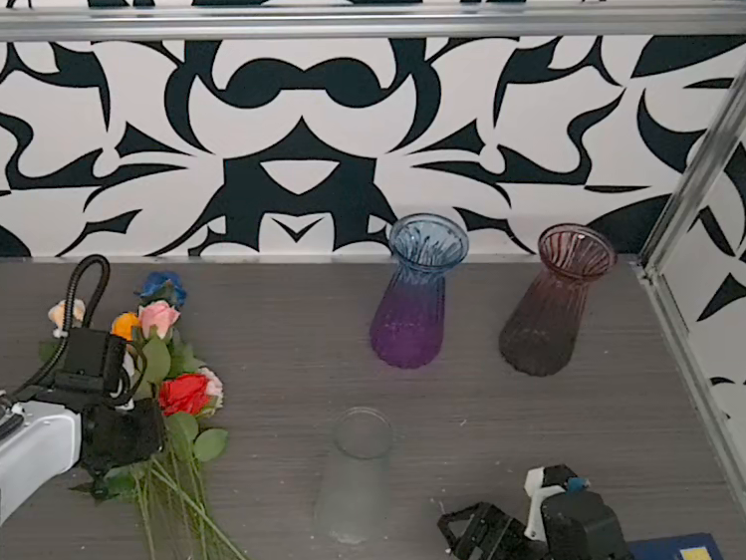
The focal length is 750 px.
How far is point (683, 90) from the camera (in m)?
1.058
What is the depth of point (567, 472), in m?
0.827
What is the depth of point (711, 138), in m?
1.103
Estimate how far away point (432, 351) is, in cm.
110.0
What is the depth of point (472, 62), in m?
1.030
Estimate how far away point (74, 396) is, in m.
0.710
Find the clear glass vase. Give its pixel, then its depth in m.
(351, 503), 0.940 m
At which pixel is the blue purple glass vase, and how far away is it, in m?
(411, 310), 1.106 m
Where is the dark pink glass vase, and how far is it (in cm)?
(541, 335), 105.7 cm
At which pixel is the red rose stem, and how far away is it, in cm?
(185, 396), 97.0 cm
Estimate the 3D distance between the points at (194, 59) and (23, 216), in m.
0.400
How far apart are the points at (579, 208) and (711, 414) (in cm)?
37.1
